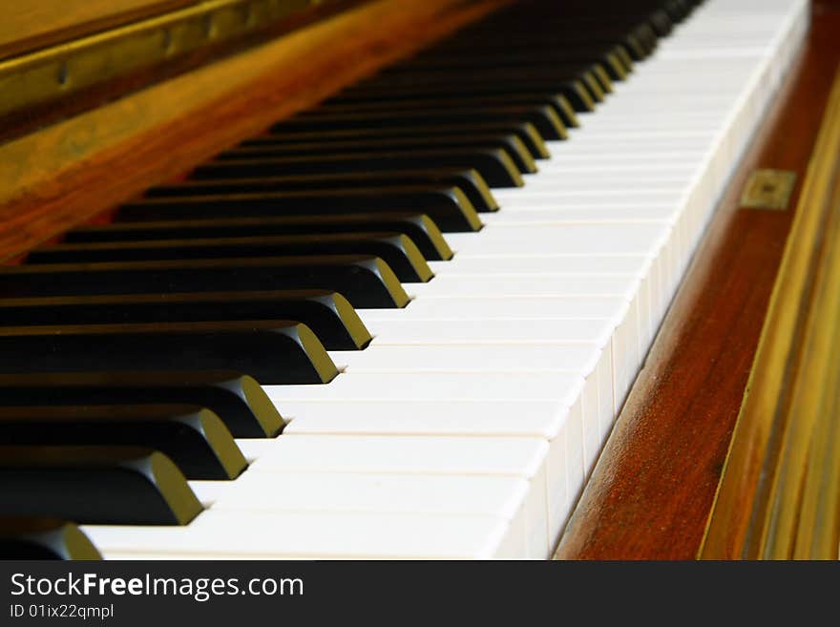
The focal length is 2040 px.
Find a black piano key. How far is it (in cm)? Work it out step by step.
Position in the image: (250, 247)
Endpoints: (30, 253), (419, 250)
Apparent span = √((419 - 30)² + (253 - 250)²) = 389 px
True span ≈ 7.1 cm
Distance = focal length · true span / apparent span = 2040 · 7.1 / 389 = 37.2 cm
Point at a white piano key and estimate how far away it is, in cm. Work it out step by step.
Position in the image: (310, 536)
Endpoints: (89, 536), (520, 548)
Apparent span = √((520 - 89)² + (548 - 536)²) = 431 px
True span ≈ 5.6 cm
Distance = focal length · true span / apparent span = 2040 · 5.6 / 431 = 26.5 cm
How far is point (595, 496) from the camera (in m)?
0.303
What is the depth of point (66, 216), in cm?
39.4
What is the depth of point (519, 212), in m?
0.407
